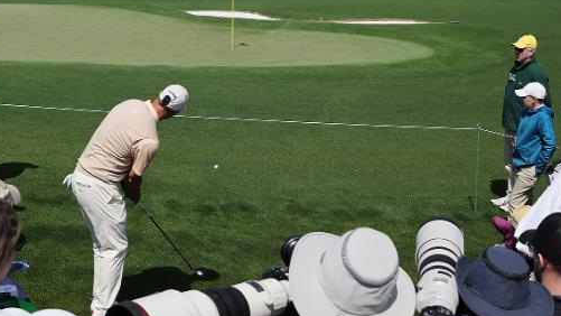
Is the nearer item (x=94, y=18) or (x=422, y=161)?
(x=422, y=161)

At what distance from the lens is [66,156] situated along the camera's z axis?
11.9 m

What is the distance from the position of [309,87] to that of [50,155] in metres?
7.15

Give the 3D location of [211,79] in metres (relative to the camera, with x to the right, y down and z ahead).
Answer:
(-1.51, -1.71, 18.44)

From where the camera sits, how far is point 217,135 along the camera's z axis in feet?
44.7

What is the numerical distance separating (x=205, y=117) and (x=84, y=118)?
211cm

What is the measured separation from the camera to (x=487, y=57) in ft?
72.9

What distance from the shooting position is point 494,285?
3765mm

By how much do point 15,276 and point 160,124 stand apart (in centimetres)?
651

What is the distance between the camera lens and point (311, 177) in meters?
11.6

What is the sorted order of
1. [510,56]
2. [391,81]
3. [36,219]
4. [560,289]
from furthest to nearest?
[510,56] > [391,81] > [36,219] > [560,289]

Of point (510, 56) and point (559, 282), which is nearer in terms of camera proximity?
point (559, 282)

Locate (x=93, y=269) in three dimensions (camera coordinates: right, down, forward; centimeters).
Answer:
(-180, 108, 811)

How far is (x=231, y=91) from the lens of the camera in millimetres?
17301

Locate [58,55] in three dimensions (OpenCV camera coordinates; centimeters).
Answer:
(-562, -261, 2123)

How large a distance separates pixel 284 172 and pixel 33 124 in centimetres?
470

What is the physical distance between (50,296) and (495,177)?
23.3 feet

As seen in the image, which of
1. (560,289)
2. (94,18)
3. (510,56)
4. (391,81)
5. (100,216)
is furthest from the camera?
(94,18)

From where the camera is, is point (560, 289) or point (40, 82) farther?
point (40, 82)

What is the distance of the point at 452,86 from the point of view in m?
18.6

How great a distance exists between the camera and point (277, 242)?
30.1 feet

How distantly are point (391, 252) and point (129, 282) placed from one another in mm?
5047

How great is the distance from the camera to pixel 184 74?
18748 millimetres
